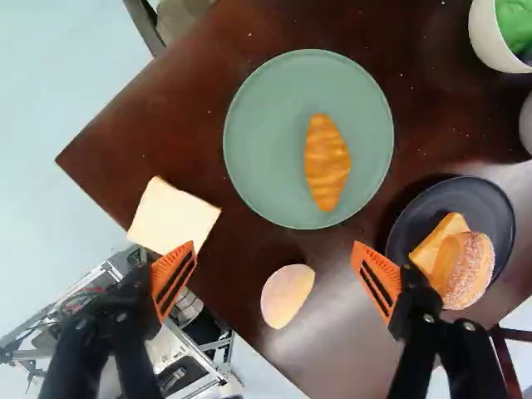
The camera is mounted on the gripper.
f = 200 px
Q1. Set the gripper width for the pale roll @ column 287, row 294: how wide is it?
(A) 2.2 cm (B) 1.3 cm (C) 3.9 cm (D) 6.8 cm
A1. D

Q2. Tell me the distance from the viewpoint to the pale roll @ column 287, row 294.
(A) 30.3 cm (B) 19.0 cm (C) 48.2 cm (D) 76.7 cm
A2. A

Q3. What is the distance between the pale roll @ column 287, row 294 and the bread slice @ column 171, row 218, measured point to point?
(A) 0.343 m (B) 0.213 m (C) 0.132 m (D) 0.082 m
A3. B

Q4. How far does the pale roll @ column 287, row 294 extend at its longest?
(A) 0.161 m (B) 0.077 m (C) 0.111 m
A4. C

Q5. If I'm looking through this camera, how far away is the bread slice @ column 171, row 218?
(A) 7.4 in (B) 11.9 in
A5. B

